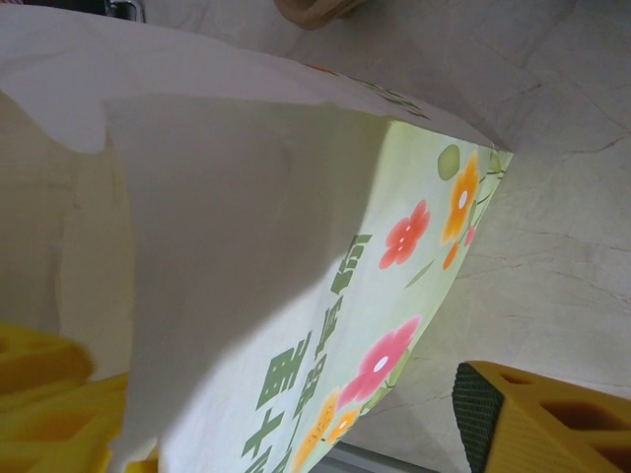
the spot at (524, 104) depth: 0.24 meters
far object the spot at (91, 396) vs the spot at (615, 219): the spot at (615, 219)
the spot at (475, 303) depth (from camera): 0.28 meters
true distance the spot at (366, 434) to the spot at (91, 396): 0.33 meters
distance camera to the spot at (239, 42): 0.40 meters
